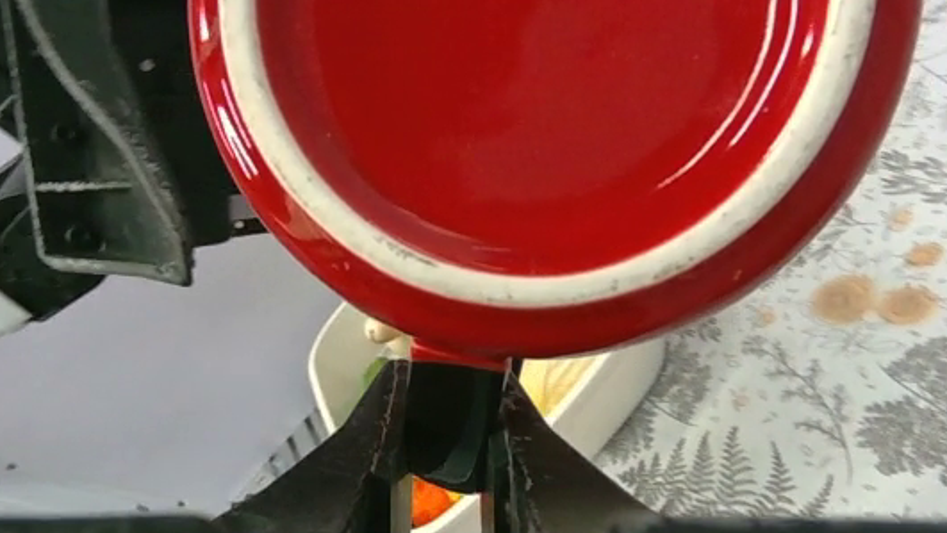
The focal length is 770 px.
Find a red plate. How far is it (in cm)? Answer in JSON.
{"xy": [553, 52], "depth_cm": 11.2}
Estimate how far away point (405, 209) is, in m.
0.110
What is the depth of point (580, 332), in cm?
10.2
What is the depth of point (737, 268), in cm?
10.0
